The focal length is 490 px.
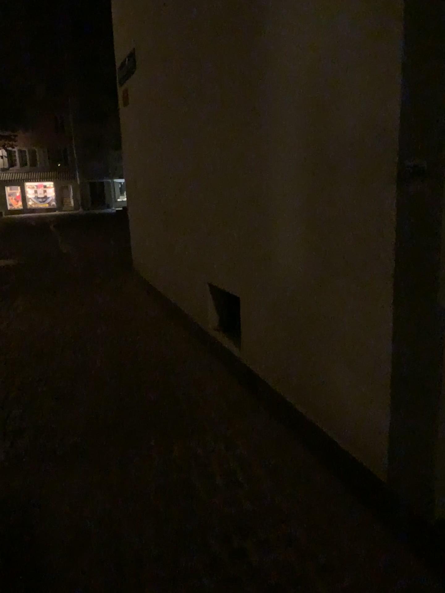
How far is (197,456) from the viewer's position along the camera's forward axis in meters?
2.50

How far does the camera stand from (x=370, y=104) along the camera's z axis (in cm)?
179

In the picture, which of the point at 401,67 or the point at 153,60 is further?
the point at 153,60

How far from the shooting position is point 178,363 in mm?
3682

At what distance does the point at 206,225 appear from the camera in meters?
3.64

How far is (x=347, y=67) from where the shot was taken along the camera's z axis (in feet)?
6.22

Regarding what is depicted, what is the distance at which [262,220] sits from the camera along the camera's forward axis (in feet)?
9.09

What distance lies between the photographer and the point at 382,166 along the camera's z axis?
1.79 m

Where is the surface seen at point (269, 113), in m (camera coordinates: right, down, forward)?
(0.24, -0.91, 2.54)

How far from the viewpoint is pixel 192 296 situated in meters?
4.12

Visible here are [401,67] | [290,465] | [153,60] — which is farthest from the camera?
[153,60]

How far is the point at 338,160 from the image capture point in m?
2.03

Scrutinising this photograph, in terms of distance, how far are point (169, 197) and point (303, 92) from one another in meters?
2.39

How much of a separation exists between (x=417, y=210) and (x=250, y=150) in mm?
1340

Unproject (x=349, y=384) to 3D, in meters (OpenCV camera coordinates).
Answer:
(0.55, 0.41, 2.12)

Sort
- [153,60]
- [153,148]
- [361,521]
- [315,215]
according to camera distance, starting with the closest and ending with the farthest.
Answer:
[361,521], [315,215], [153,60], [153,148]

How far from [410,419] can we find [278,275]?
43.0 inches

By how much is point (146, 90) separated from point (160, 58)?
62cm

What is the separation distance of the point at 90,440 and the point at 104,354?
1.30 meters

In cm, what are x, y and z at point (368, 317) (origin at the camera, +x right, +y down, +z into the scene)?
(58, 11, 195)

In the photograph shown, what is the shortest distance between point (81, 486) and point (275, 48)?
2278mm

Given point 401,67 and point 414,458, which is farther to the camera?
point 414,458
